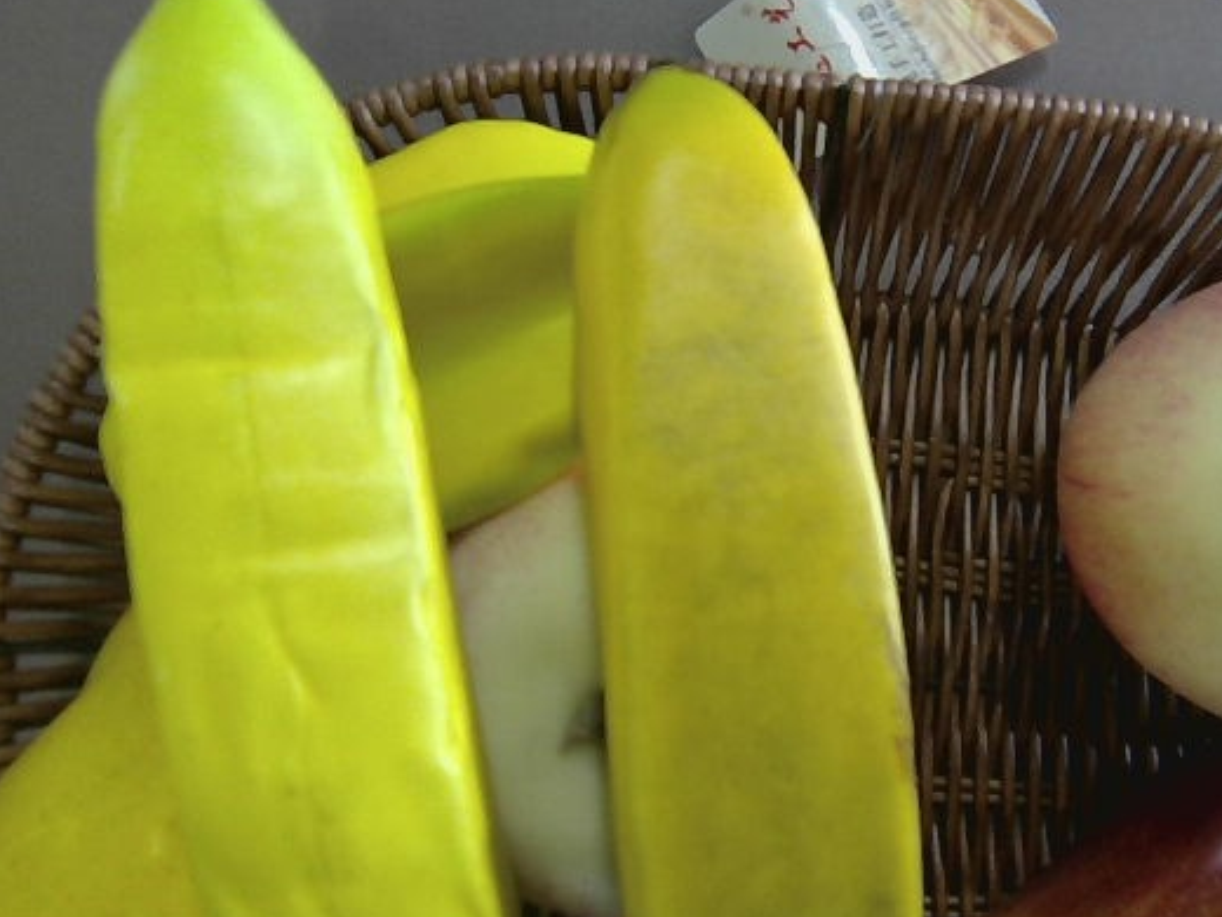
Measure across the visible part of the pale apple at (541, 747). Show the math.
Actual size ≈ 5.8 cm
Edge pixels: (514, 508), (560, 910)
Size in pixels = √((560 - 514)² + (910 - 508)²) = 405 px
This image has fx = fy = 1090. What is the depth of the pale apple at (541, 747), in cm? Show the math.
Depth = focal length × actual size / size in pixels = 1090 × 5.8 / 405 = 15.6 cm
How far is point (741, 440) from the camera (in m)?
0.133
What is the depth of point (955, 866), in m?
0.227
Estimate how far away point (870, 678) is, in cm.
13.0
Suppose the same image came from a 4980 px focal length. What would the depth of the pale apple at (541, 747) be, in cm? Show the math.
Depth = focal length × actual size / size in pixels = 4980 × 5.8 / 405 = 71.3 cm
